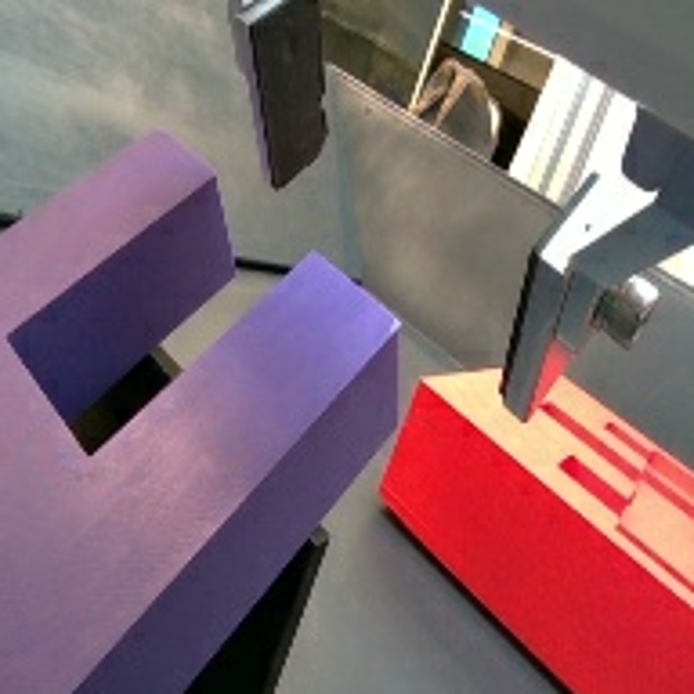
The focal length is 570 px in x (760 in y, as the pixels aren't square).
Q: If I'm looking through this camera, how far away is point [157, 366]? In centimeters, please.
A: 16.8 cm
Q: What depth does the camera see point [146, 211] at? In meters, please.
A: 0.158 m
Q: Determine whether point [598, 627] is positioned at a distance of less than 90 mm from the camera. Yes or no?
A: no
